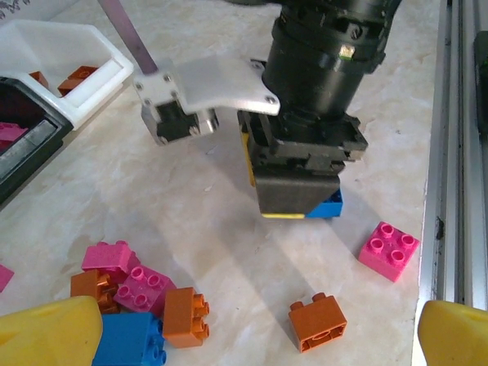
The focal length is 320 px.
Question: Turn the picture a quarter turn clockwise: would the magenta brick near x=387, y=252 be below or above the blue brick near x=132, y=342?
Answer: Below.

Question: If you edit the photo so the magenta brick near x=387, y=252 and the blue brick near x=132, y=342 trade places, would the magenta brick near x=387, y=252 then be on the right or left of the blue brick near x=132, y=342?
Answer: Left.

Question: For an observer opposite the camera and looking at it, does the orange brick near x=91, y=283 appear to the left of the orange-brown brick near x=185, y=330?
Answer: No.

Question: To nudge the orange brick near x=91, y=283 with the gripper, which way should the gripper head, left or right, from the camera's view?
Answer: Left.

